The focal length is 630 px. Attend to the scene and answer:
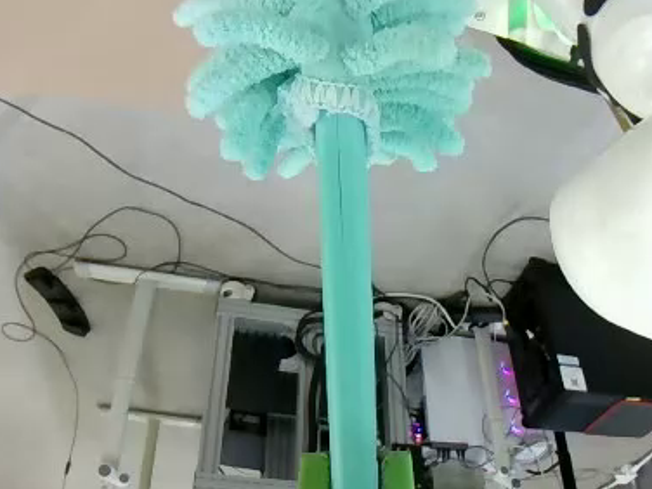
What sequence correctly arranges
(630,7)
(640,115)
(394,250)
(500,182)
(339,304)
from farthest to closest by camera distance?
(394,250) → (500,182) → (640,115) → (630,7) → (339,304)

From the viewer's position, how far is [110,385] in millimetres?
2579

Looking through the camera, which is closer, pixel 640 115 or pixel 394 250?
pixel 640 115

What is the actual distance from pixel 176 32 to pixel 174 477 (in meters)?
2.963

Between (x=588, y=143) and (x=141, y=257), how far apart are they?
4.586 ft

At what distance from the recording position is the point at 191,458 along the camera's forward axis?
2.911 metres

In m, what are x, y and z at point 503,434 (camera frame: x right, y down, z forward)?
(0.571, 0.601, 1.895)

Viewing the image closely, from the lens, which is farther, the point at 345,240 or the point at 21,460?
the point at 21,460

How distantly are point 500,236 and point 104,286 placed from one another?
1.333m

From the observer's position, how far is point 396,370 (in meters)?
1.920

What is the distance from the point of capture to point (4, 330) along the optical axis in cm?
230.6

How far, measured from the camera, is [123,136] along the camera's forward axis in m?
1.633

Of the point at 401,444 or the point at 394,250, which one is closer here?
the point at 401,444

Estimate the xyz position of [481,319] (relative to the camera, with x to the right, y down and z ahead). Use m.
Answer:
(0.539, 0.257, 2.129)

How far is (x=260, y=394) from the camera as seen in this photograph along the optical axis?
1869mm

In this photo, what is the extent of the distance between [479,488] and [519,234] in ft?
2.782

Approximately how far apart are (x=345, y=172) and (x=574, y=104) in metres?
1.544

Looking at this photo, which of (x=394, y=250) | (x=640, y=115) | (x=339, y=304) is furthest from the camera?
(x=394, y=250)

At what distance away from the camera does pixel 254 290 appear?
2031 millimetres

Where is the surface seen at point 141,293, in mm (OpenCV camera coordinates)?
(-600, 153, 1981)

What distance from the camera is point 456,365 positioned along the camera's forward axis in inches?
81.28

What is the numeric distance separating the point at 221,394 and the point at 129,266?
1.814 feet

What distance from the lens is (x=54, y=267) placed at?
2.026m
